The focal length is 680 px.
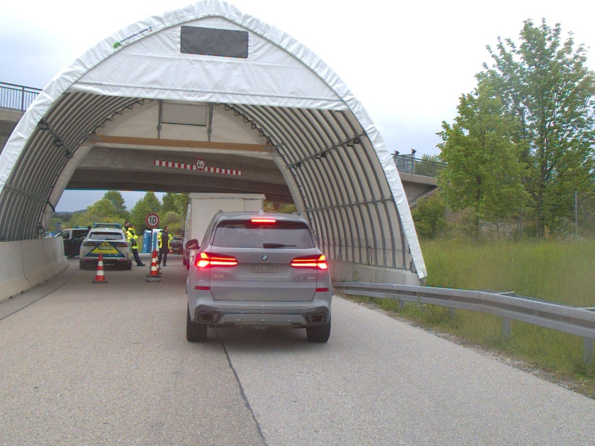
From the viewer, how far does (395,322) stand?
11.7m

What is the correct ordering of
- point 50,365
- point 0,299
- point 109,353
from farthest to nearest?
point 0,299, point 109,353, point 50,365

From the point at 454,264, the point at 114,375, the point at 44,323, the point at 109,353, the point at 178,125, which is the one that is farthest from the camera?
the point at 178,125

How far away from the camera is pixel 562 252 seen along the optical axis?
14.0 m

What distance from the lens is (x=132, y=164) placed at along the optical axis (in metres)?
36.5

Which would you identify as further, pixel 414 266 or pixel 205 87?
pixel 414 266

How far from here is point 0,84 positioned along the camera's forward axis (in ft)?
99.3

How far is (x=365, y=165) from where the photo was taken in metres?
19.0

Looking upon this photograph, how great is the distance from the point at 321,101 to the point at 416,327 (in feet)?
23.4

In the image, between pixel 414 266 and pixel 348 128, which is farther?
pixel 348 128

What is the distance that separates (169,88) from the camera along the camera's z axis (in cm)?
1573

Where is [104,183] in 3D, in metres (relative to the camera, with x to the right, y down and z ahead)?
(-13.25, -2.57, 46.21)

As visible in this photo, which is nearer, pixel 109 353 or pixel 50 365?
pixel 50 365

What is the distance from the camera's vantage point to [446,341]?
31.9ft

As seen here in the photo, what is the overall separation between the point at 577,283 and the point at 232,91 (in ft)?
28.6

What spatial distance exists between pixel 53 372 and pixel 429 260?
12872mm

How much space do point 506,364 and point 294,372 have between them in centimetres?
252

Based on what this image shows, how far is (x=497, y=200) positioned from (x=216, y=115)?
11358 millimetres

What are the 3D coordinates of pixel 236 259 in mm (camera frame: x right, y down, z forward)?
(-774, 444, 8546)

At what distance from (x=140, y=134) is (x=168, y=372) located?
1933 cm

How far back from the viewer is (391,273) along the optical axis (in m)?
18.1

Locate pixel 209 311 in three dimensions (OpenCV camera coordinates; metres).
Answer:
(-1.11, 1.06, 8.48)

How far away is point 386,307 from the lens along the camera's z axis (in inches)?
555
